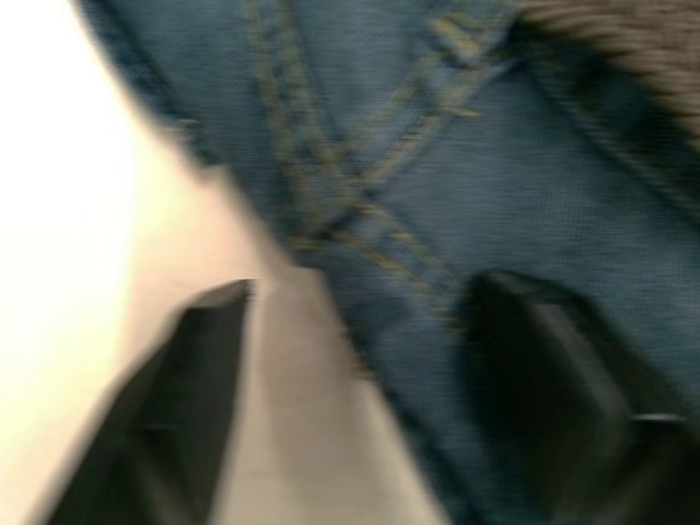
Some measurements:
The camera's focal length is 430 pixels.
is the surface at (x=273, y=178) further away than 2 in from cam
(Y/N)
Y

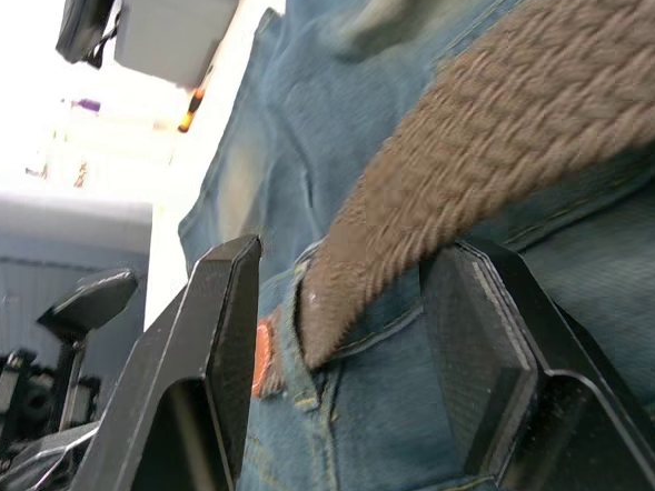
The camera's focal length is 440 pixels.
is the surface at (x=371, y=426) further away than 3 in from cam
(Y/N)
Y

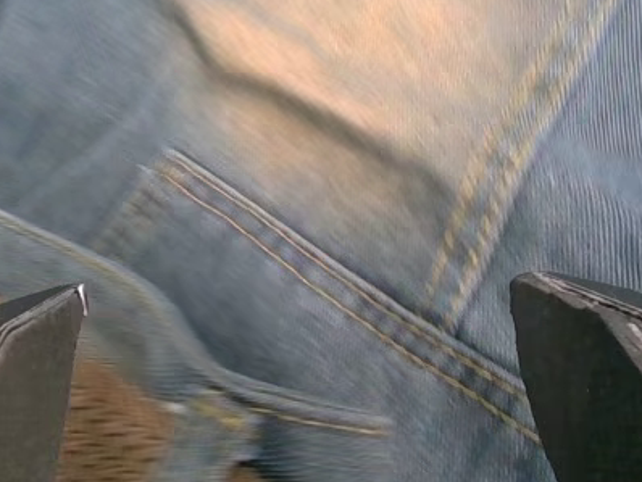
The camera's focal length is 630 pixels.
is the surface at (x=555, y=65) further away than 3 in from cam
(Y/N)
Y

